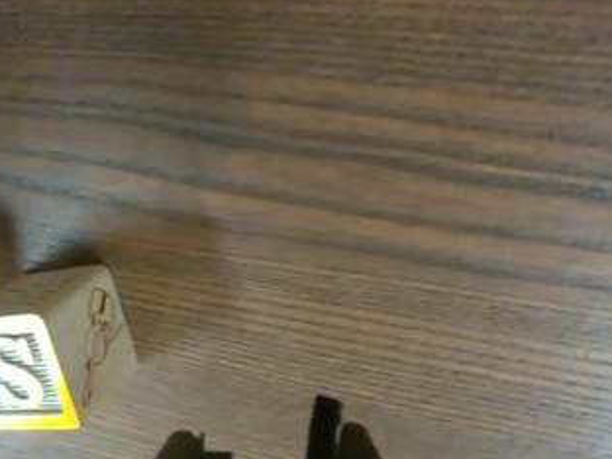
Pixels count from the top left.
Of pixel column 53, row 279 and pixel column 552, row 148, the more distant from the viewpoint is pixel column 53, row 279.
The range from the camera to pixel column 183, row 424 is 18cm.
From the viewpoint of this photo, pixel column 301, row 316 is 16cm away.
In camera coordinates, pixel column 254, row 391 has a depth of 17cm.
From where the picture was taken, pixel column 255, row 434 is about 17cm away.
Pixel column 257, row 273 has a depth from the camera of 15cm.
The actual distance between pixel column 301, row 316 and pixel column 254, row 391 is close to 3cm.
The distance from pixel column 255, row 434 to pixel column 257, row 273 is 5cm.
